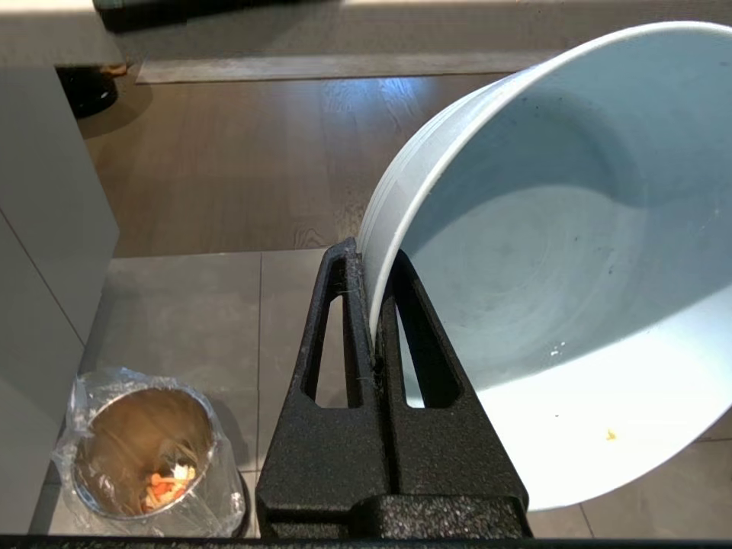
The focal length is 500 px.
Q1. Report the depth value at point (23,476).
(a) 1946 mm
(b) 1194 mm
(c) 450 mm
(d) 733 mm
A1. (d) 733 mm

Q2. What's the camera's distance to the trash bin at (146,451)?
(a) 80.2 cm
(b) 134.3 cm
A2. (a) 80.2 cm

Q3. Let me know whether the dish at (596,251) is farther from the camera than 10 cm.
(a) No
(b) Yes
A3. (b) Yes

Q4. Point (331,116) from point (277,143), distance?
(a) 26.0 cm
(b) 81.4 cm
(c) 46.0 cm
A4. (a) 26.0 cm

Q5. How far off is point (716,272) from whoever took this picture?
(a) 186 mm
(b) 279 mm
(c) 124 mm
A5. (a) 186 mm

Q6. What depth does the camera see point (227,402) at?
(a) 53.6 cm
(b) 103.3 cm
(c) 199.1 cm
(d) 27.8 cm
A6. (b) 103.3 cm

